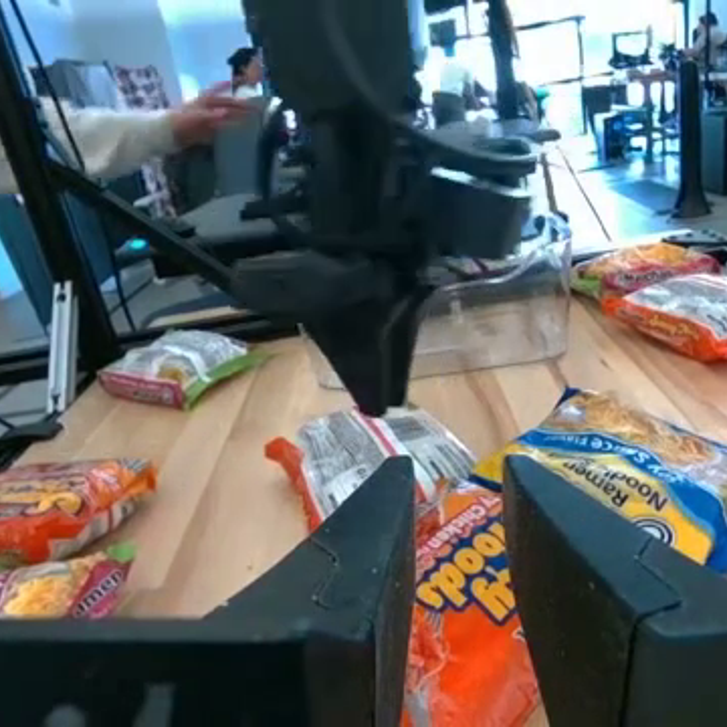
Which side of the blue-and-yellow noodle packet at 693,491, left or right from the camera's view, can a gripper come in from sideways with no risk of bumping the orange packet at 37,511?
right

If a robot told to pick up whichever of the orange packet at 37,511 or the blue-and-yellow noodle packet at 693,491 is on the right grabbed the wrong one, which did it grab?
the orange packet

